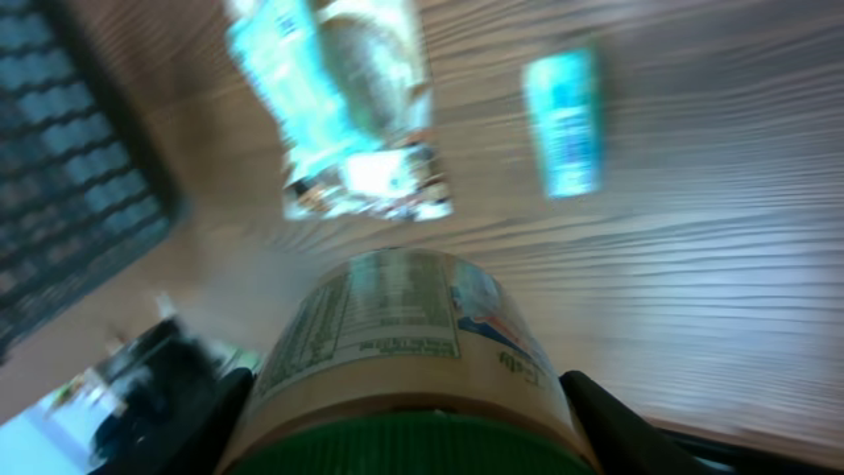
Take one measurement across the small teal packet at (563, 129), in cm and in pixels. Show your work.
Real size ≈ 7.4 cm
Edge pixels: (556, 54), (571, 195)
Size in pixels = √((571 − 556)² + (195 − 54)²) = 142 px
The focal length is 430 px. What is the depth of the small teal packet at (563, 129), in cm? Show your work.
Distance = focal length × real size ÷ size in pixels = 430 × 7.4 ÷ 142 = 22.4 cm
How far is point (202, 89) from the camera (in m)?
0.445
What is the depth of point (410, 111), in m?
0.315
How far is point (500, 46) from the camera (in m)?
0.264
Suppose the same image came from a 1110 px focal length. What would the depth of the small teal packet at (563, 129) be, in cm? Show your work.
Distance = focal length × real size ÷ size in pixels = 1110 × 7.4 ÷ 142 = 57.8 cm
